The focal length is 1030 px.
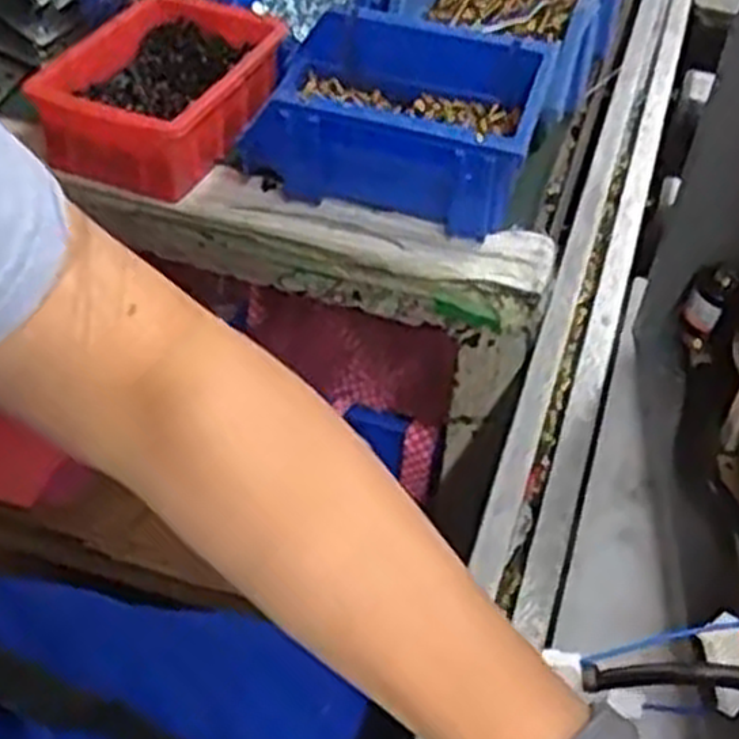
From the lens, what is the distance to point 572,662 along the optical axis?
1.130ft

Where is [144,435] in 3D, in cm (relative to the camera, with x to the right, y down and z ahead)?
(-7.8, 2.3, 36.0)

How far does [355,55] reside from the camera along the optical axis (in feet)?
1.999

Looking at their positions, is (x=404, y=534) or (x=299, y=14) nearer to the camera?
(x=404, y=534)

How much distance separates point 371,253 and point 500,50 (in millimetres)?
141

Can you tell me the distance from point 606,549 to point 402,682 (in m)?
0.176

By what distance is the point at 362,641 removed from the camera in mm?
330

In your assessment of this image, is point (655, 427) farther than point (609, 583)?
Yes

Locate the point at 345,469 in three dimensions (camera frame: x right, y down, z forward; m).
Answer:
(-0.008, 0.034, 0.355)

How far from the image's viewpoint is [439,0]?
673 millimetres

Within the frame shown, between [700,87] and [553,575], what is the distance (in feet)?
1.560

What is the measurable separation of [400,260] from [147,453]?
23.2cm

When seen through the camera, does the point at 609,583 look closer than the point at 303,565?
No

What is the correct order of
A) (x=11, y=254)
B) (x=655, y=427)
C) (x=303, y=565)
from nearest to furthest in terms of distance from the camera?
(x=11, y=254) < (x=303, y=565) < (x=655, y=427)

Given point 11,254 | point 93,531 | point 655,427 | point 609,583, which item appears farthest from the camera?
point 93,531

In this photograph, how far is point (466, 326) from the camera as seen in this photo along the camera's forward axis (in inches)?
22.03

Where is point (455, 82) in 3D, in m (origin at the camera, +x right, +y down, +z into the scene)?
(0.050, -0.167, 0.595)

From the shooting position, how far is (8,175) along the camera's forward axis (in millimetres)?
307

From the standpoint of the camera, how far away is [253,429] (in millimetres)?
355

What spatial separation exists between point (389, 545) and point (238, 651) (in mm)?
235

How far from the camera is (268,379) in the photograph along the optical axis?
36.9 centimetres

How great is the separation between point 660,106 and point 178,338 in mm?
486

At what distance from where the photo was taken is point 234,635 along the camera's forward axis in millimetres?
555
